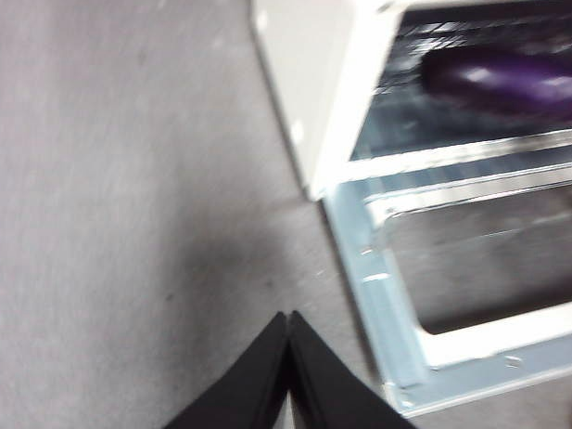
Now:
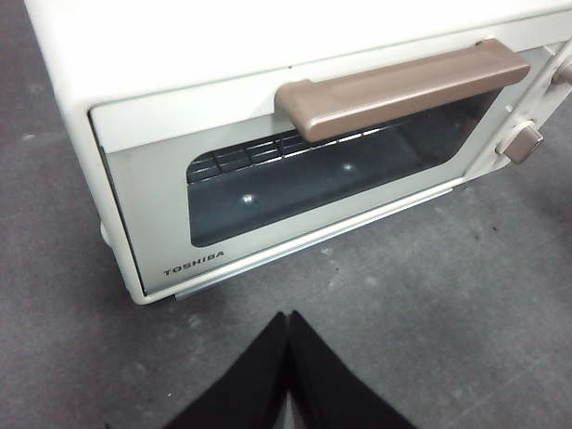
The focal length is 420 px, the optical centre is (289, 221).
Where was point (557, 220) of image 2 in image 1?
out of view
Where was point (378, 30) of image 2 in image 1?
out of view
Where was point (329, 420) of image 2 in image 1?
on the gripper
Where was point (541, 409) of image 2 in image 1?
out of view
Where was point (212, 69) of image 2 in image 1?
out of view
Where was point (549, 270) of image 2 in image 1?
out of view
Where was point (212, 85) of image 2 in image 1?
out of view
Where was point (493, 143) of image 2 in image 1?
out of view
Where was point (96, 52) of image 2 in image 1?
out of view
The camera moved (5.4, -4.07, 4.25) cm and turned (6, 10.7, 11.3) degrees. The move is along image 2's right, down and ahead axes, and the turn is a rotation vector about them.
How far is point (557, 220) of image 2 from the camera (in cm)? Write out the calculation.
Same point in image 1: out of view, so can't triangulate
Depth ≈ 42.8 cm
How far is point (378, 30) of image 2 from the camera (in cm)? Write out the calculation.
Same point in image 1: out of view, so can't triangulate
Depth ≈ 19.1 cm
